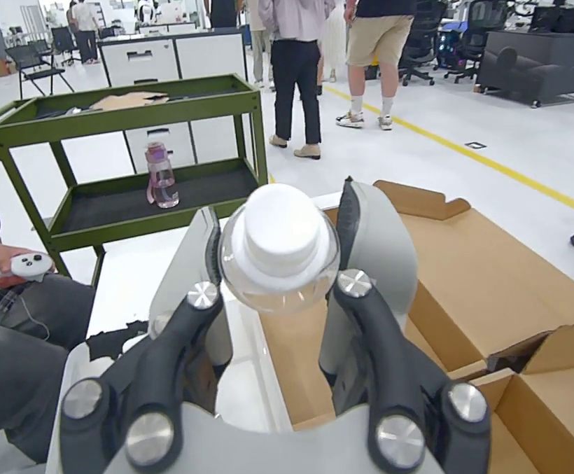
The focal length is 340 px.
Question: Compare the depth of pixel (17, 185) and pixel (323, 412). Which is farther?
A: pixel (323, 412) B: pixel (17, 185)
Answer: B

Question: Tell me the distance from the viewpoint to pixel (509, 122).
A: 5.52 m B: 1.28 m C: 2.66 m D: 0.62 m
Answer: C

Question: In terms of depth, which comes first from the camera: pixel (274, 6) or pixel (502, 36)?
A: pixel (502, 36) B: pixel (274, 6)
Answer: B

